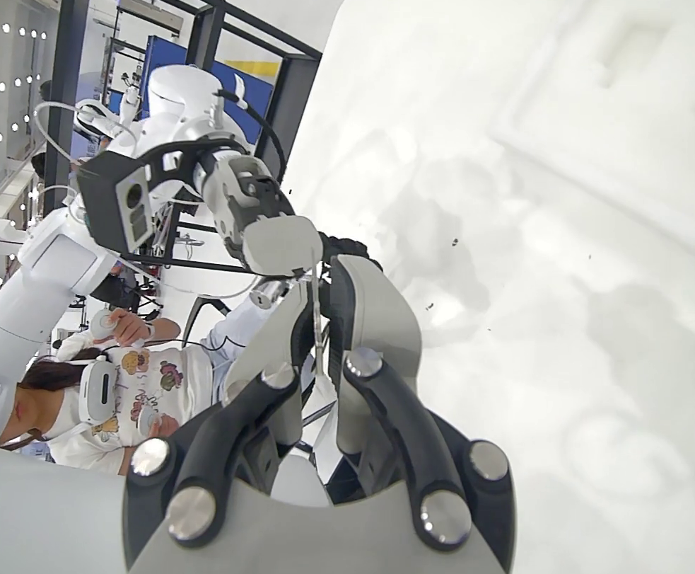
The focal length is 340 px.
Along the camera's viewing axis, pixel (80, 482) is 37.7 centimetres out.
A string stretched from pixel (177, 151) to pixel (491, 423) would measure 39.1 centimetres.
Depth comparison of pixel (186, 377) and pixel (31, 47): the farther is pixel (31, 47).
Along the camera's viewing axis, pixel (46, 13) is 428.0 centimetres out.
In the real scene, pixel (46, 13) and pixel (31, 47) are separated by 54.3 centimetres, point to point.
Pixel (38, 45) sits 438.4 centimetres from the camera.
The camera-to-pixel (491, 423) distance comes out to 34.8 centimetres.
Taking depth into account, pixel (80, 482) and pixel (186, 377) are 58.1 centimetres apart.
